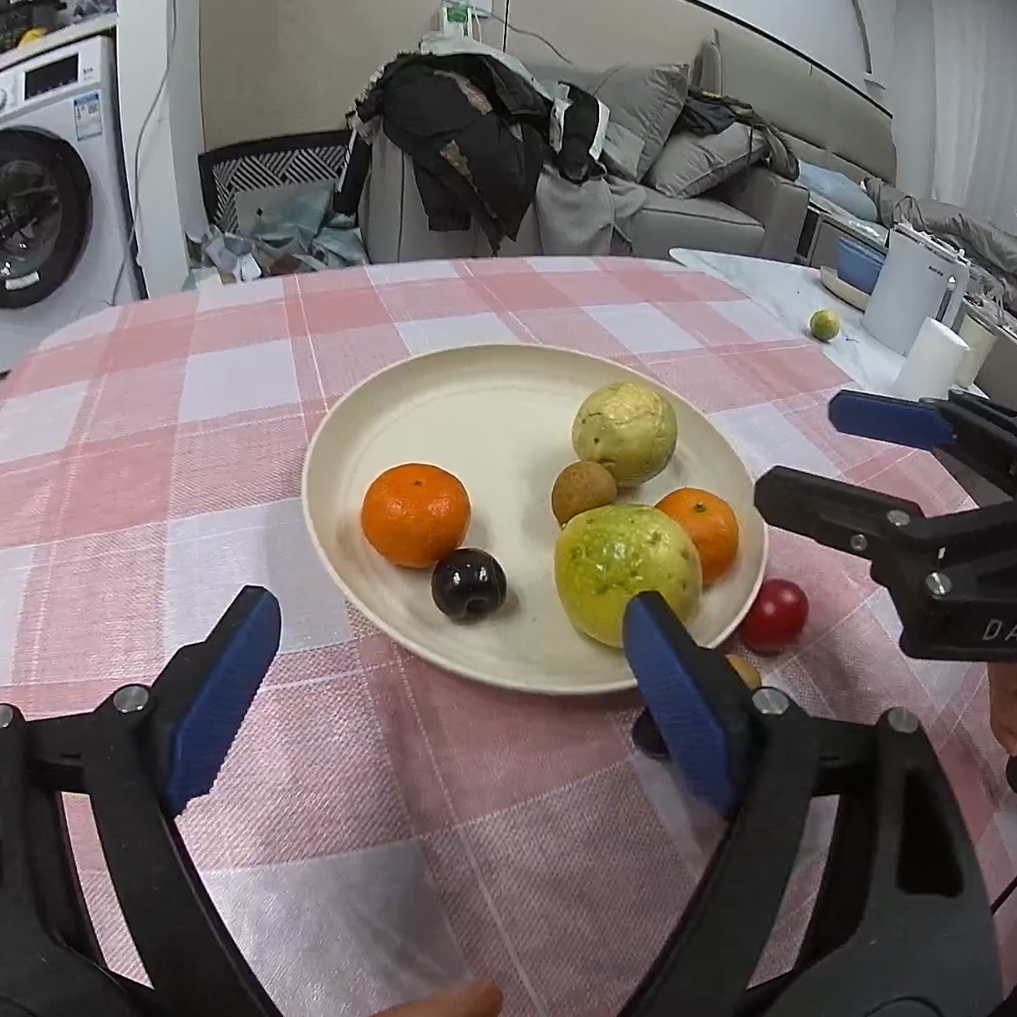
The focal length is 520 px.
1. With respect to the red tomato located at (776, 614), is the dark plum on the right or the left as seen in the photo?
Left
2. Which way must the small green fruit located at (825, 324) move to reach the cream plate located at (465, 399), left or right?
Left
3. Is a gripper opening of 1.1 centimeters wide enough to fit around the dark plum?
No
